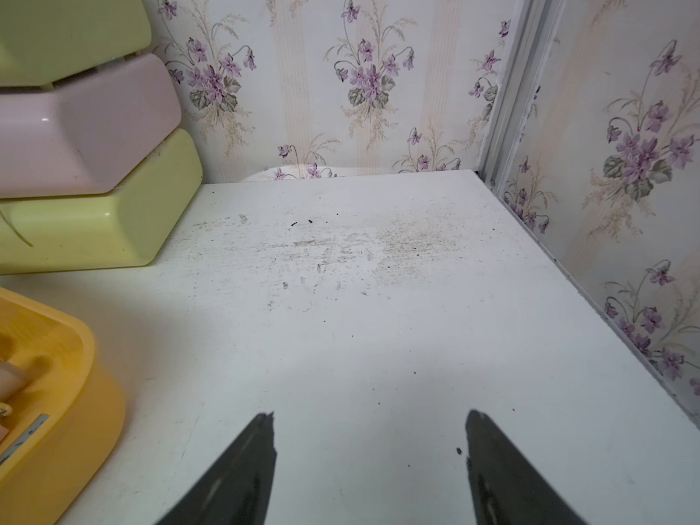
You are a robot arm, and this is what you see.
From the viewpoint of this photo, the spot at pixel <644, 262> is 28.6 centimeters away.
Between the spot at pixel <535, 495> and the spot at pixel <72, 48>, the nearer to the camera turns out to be the spot at pixel <535, 495>.
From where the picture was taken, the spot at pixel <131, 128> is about 29.4 centimeters away.
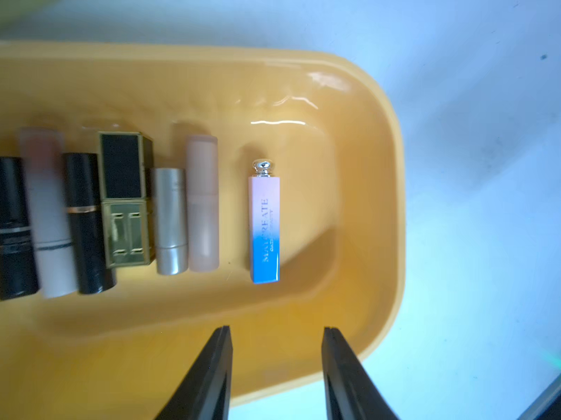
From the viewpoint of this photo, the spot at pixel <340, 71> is 11.4 centimeters away.
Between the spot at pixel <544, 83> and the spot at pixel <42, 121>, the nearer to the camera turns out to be the spot at pixel <42, 121>.
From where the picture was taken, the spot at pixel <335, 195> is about 18.8 centimeters away.
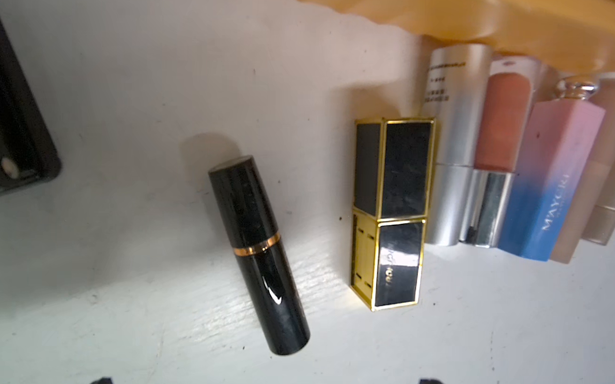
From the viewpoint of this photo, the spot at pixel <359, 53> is 13.8 centimeters away.
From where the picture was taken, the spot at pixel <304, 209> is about 14.2 centimeters away.
